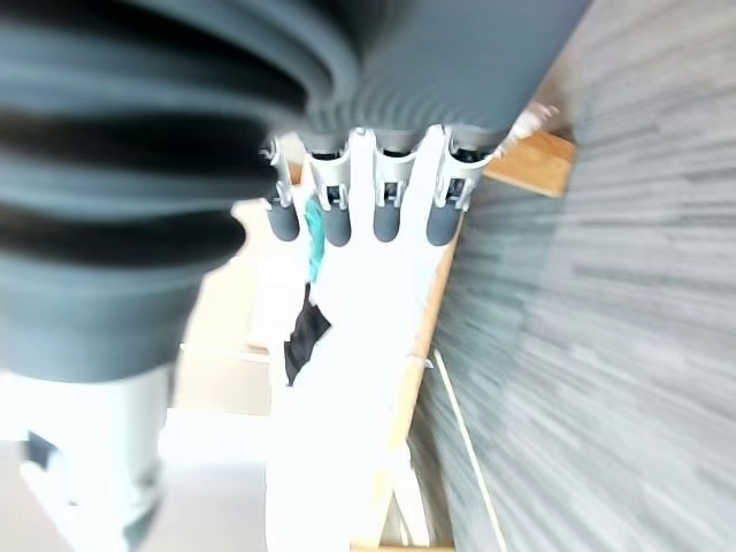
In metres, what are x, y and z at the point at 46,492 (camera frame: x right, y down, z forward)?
(-0.112, 0.073, 0.132)

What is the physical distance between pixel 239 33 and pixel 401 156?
0.091 m

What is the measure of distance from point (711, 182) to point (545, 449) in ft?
1.955

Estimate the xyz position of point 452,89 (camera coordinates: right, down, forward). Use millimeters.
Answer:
(21, -43, 77)

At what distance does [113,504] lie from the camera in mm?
132

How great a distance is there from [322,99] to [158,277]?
0.155 ft

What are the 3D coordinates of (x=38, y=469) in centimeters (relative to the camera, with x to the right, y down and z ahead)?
(-11.3, 6.4, 13.1)

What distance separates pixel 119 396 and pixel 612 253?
2.882ft

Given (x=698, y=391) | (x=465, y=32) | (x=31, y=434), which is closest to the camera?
(x=465, y=32)

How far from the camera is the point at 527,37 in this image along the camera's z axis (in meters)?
0.065

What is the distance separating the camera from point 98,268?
0.063 meters

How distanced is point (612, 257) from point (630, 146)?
0.226 m

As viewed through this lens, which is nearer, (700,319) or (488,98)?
(488,98)

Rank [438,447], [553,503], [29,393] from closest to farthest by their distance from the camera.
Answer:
1. [29,393]
2. [553,503]
3. [438,447]

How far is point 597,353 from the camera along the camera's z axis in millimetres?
731

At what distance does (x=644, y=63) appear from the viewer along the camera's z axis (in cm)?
72.9

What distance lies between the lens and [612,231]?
74.4cm

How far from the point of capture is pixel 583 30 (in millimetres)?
905

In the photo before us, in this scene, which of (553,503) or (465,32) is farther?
(553,503)

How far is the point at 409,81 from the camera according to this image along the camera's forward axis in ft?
0.241

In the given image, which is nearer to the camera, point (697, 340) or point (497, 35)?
point (497, 35)

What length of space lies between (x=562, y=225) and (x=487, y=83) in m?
0.936

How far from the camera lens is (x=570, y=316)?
80.8 cm
